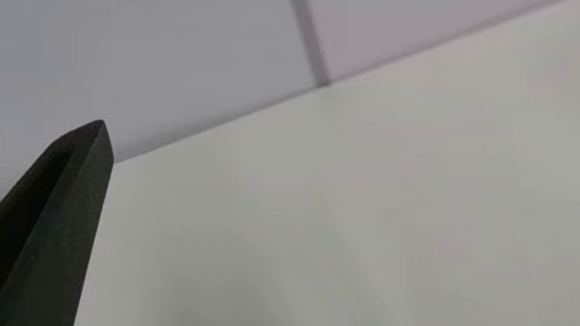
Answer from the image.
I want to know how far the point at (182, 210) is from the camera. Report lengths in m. 0.529 m
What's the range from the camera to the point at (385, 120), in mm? 546 mm
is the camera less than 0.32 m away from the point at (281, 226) no
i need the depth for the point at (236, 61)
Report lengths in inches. 21.3 in
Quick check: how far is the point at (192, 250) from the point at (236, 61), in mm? 154 mm
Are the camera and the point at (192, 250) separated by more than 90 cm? no
